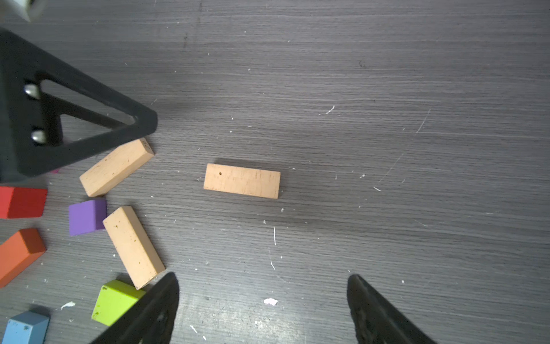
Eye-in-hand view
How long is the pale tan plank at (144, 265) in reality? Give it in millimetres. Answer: 75 millimetres
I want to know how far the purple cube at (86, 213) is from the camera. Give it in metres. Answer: 0.198 metres
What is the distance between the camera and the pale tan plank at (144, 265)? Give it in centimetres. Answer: 18.5 centimetres
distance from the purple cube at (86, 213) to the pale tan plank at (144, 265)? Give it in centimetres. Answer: 8.2 centimetres
